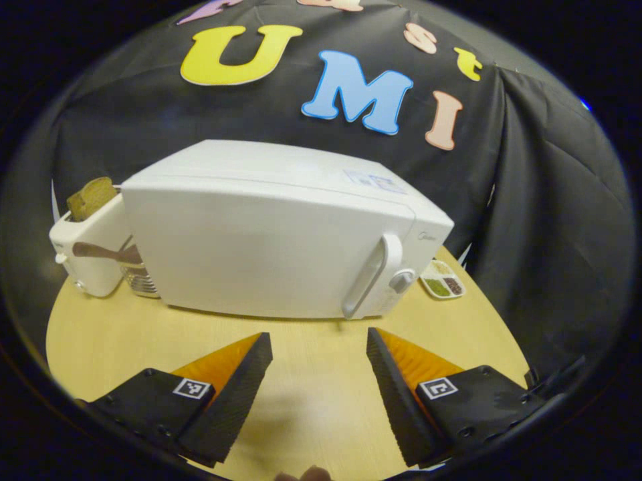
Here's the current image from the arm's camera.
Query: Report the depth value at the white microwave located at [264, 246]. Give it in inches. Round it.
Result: 10 inches.
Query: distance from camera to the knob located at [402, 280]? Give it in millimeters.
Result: 311 millimeters.
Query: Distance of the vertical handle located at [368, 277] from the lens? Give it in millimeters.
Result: 296 millimeters.
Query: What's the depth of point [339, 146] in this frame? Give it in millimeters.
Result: 642 millimeters.
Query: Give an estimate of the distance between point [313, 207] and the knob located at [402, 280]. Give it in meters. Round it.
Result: 0.19 meters.
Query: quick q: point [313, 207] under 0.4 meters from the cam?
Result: Yes.
